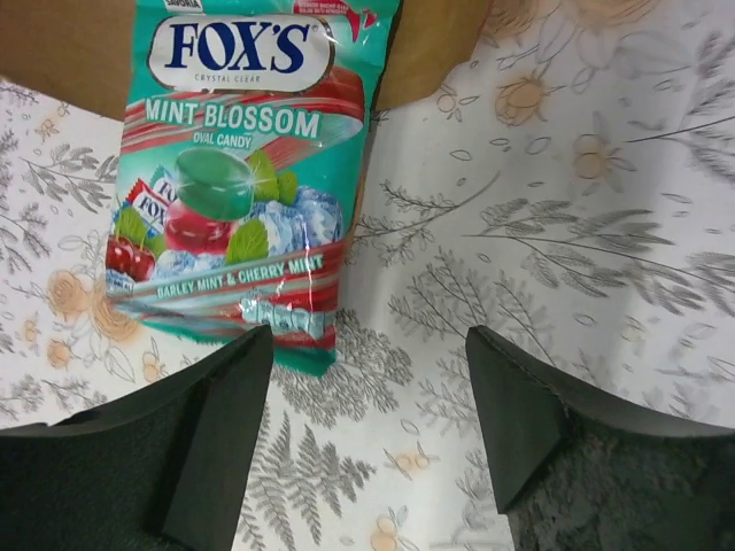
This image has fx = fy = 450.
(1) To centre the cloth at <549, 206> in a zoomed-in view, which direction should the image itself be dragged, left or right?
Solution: left
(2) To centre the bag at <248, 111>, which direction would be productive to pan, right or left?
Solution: left
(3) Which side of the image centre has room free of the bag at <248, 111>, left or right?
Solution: right
